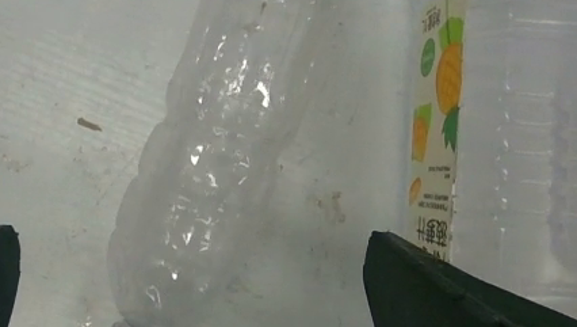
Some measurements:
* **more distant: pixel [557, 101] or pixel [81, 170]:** pixel [81, 170]
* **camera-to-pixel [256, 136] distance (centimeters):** 23
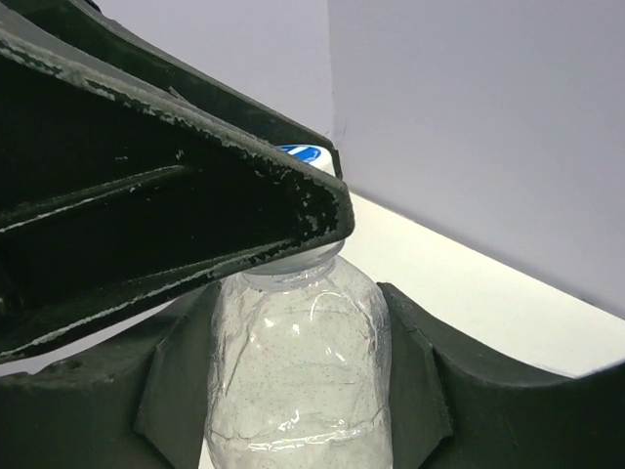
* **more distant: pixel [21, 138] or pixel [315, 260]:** pixel [315, 260]
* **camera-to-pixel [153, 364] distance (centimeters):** 8
